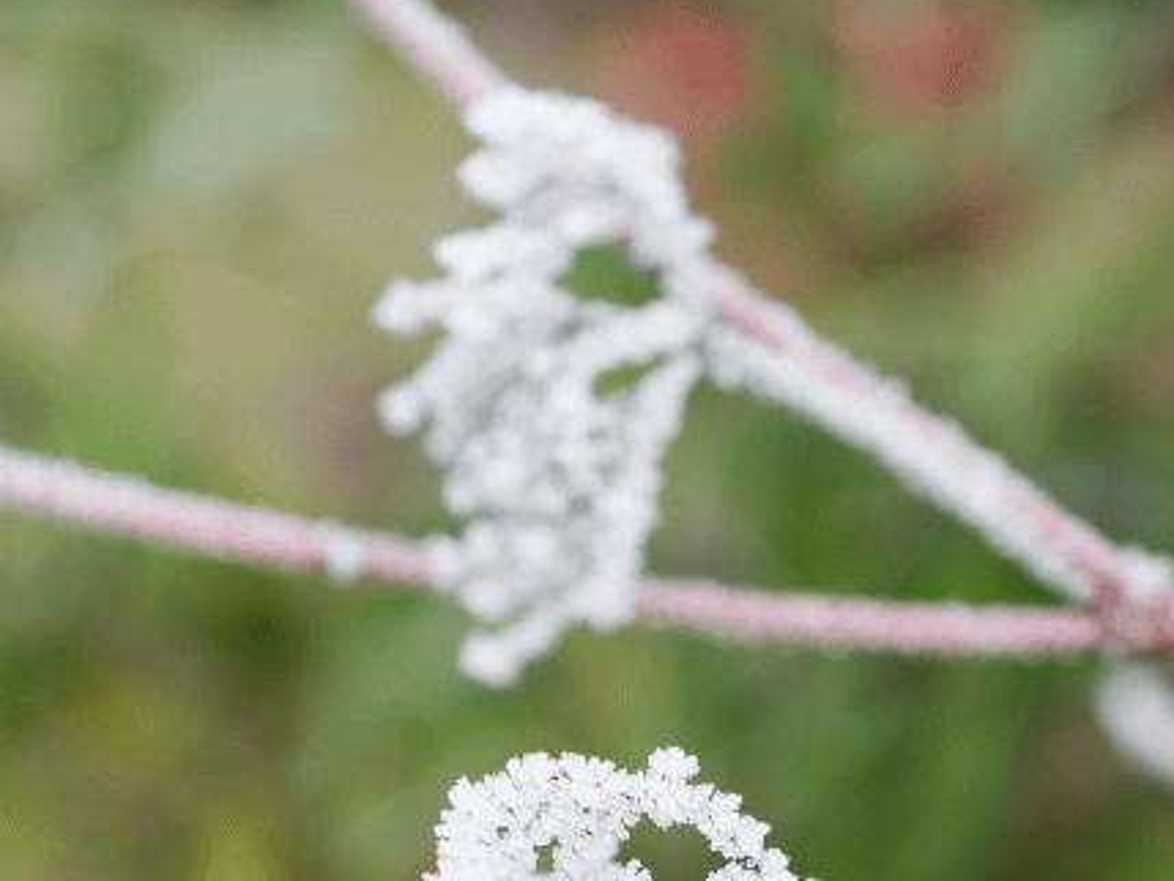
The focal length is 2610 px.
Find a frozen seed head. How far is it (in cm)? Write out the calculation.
Pixel: (556, 370)
Edges: (513, 679), (576, 97)
Size in pixels = √((576 - 513)² + (679 - 97)²) = 585 px
Real size ≈ 2.5 cm
Distance from the camera = focal length · real size / size in pixels = 2610 · 2.5 / 585 = 11.2 cm
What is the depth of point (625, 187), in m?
0.109
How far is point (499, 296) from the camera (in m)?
0.108
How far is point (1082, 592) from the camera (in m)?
0.117
